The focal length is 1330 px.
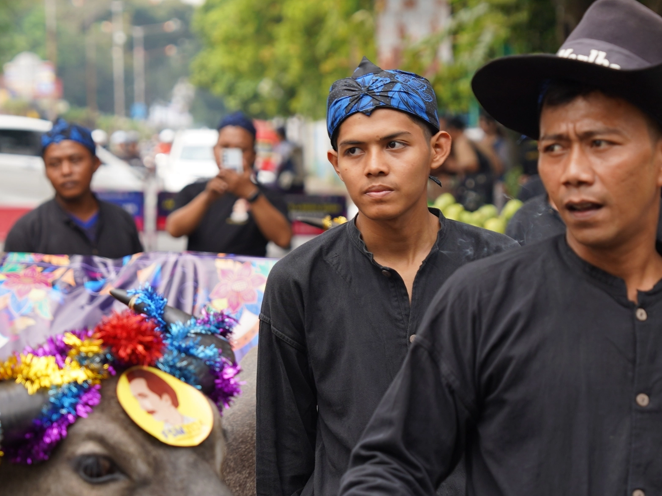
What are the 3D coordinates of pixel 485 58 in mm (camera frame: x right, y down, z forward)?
(2024, -2489, 17546)

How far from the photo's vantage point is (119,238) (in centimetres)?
676

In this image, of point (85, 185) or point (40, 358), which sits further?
point (85, 185)

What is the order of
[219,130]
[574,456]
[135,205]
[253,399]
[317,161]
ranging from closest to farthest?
[574,456], [253,399], [219,130], [135,205], [317,161]

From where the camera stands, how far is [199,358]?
263 centimetres

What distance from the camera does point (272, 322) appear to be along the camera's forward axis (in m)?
3.41

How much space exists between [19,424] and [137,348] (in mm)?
262

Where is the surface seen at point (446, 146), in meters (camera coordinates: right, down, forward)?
(0.32, -0.28, 3.72)

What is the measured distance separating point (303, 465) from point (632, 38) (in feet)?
4.72

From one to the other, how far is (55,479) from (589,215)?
1.12 meters

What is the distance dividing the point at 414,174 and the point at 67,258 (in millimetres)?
2410

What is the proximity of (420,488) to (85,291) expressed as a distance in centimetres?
278

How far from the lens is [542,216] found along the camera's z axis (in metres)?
4.91

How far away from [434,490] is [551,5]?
14.7 metres

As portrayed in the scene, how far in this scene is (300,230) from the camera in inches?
375

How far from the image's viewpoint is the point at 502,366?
8.35 ft

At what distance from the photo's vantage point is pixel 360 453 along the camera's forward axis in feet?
8.37

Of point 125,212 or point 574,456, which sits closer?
point 574,456

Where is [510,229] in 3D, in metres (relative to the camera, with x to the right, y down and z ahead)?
(0.73, -0.08, 5.45)

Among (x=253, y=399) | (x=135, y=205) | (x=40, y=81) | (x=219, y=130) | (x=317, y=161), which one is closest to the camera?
(x=253, y=399)

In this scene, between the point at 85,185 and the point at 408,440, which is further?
the point at 85,185

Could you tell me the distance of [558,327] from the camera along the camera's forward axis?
254 centimetres

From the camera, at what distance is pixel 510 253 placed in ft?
8.79
